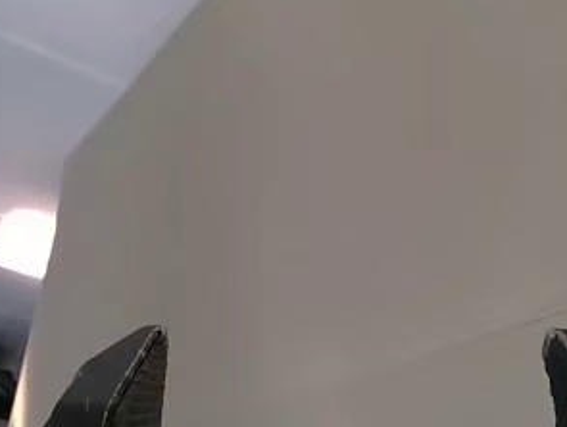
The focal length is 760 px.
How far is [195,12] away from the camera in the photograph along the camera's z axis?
70.5 cm

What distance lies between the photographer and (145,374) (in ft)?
0.314

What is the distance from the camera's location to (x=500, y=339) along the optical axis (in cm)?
24.7

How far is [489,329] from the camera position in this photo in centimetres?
25.3

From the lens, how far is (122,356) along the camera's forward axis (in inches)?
3.72
